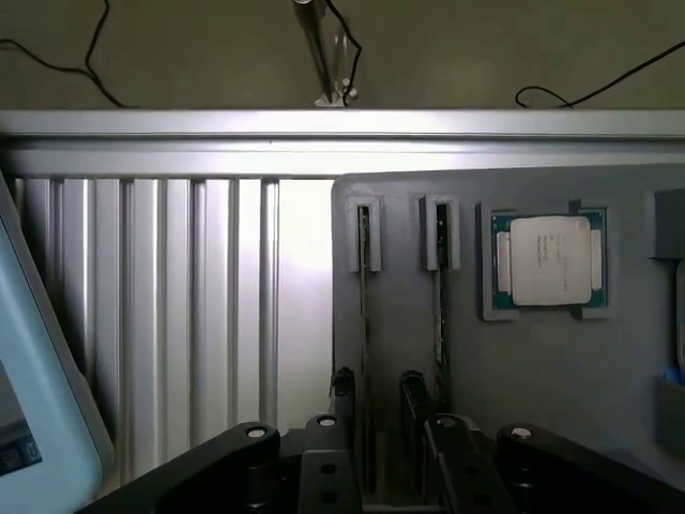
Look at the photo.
1. In terms of distance to the camera, which is greater: the surface at <617, 105> or the surface at <169, 121>?
(A) the surface at <169, 121>
(B) the surface at <617, 105>
B
2. In terms of distance to the camera, which is greater: the surface at <66, 388> or the surface at <221, 424>?
(A) the surface at <66, 388>
(B) the surface at <221, 424>
B
3. Check whether the distance from the camera to the surface at <474, 123> exceeds 16 cm.
(A) Yes
(B) No
A
4. How far is the surface at <645, 262> from me, looking through this camera?
(A) 20.8 cm
(B) 10.1 cm
A
5. Work out how far the surface at <234, 153> is from the camera's viewpoint.
(A) 22.3 cm
(B) 10.7 cm
(C) 5.1 cm
(D) 2.4 cm
A
6. How far is the surface at <66, 388> away from the surface at <474, 123>?
(A) 58.9 cm
(B) 37.4 cm
(C) 92.7 cm
(D) 23.8 cm
D
7. Measure how far the surface at <169, 121> and the surface at <645, 262> are from each other.
(A) 25.5 cm
(B) 168.9 cm
(C) 48.0 cm
(D) 90.0 cm
A
